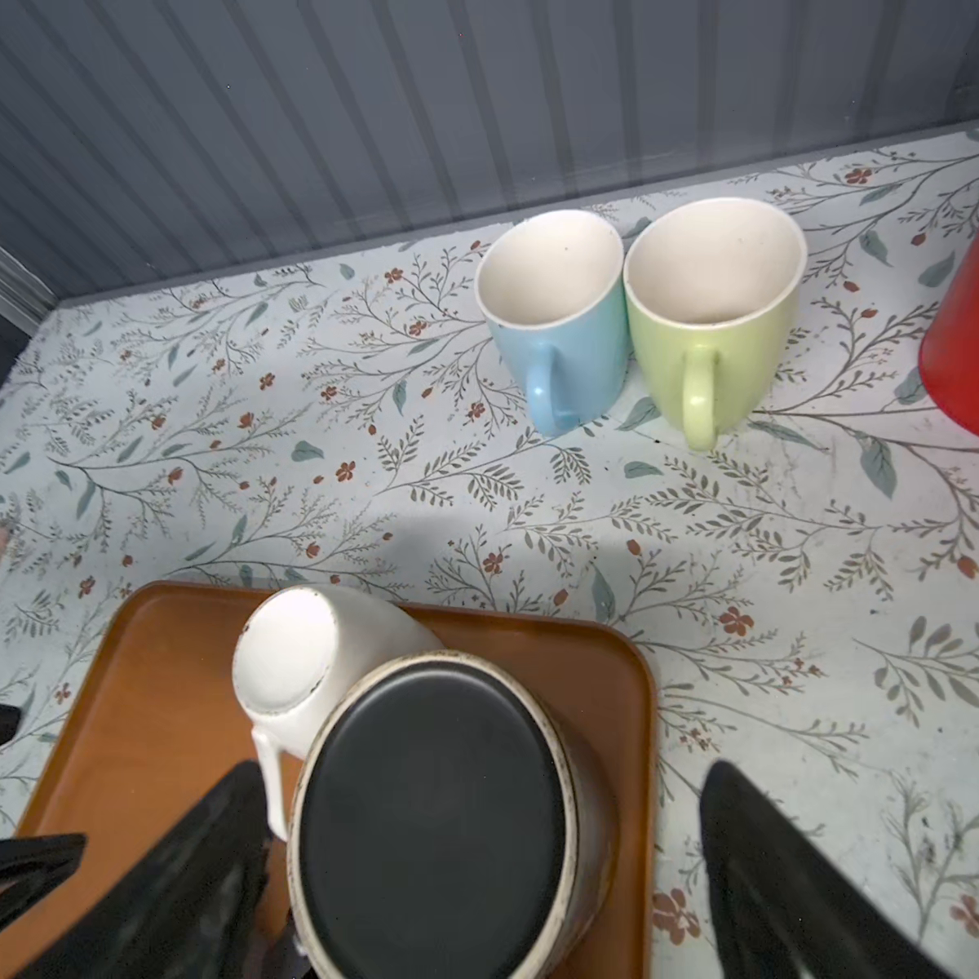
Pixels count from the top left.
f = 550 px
Q1. where is the handle at (700, 358) relative to the blue mug at (547, 283) in camera left/right, up/down, forward/back terms?
A1. 0.060 meters right, 0.060 meters down, 0.085 meters back.

Q2. Would the blue mug at (547, 283) be narrow enough for fingers opened to 0.038 meters? True or false?
A2. False.

Q3. Which is it in the photo: is the blue mug at (547, 283) up or down from the white mug at (319, 634)?
A3. Up.

Q4. Tell me whether the handle is left or right of the white mug at (319, 634) in the image.
A4. Right.

